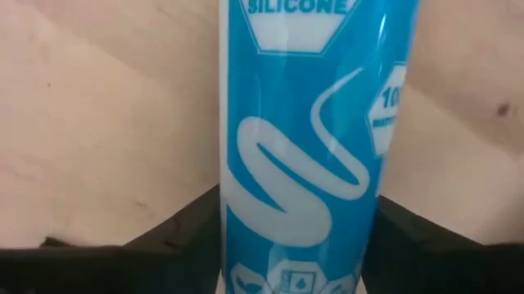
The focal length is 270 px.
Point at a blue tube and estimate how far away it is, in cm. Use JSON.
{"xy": [315, 52], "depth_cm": 5.2}
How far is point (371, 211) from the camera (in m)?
0.07
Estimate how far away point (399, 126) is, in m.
0.10
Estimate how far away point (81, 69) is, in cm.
8.9
